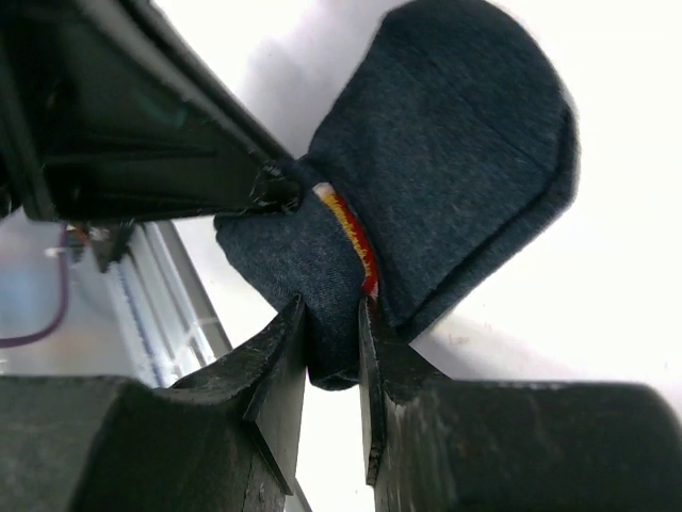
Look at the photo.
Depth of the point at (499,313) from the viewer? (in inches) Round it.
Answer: 5 inches
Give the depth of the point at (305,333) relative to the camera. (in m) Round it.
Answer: 0.11 meters
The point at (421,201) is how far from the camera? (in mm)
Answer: 133 millimeters
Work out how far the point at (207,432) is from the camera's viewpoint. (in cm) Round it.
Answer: 5 centimeters
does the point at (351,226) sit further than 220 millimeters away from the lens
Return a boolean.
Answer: false
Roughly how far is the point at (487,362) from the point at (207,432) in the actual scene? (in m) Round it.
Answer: 0.10 meters
